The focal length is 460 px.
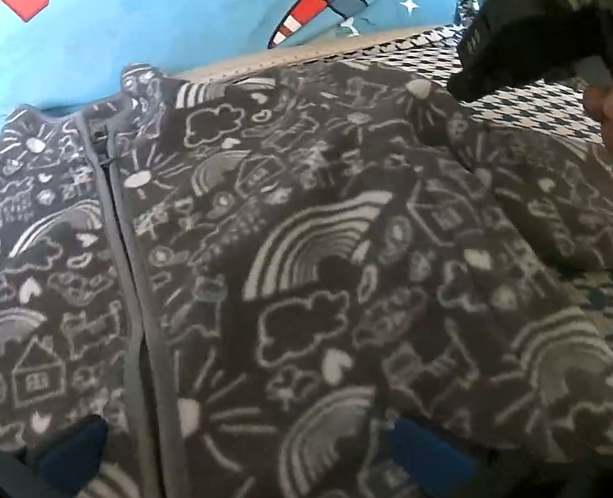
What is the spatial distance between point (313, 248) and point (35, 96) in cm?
31.2

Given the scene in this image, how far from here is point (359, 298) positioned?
0.19m

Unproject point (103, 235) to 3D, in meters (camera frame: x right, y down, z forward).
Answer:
(-0.108, -0.010, 0.229)

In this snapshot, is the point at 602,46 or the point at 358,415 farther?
the point at 602,46

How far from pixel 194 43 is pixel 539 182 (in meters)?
0.33

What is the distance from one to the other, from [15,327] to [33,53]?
284mm

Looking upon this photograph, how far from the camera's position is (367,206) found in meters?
0.22

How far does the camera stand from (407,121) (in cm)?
24.7

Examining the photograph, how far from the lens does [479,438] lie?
0.426 ft

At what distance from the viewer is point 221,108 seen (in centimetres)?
30.4

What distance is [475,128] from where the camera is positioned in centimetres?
23.7

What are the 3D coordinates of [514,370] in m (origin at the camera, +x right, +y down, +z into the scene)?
(0.075, 0.040, 0.146)

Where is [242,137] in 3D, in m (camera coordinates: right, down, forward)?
(-0.040, -0.073, 0.291)

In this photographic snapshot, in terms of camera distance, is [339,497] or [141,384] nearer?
[339,497]

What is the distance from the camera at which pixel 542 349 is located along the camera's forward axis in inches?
5.81

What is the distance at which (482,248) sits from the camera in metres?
0.18

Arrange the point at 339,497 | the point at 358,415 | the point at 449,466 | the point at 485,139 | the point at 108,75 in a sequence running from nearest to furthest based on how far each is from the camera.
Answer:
the point at 449,466, the point at 339,497, the point at 358,415, the point at 485,139, the point at 108,75

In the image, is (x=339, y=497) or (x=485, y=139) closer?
(x=339, y=497)

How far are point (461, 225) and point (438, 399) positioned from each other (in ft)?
0.25

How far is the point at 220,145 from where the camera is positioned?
0.29 metres

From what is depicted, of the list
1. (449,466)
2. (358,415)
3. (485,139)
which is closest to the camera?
(449,466)

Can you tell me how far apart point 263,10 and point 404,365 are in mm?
398

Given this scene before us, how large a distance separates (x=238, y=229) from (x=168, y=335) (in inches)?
2.67
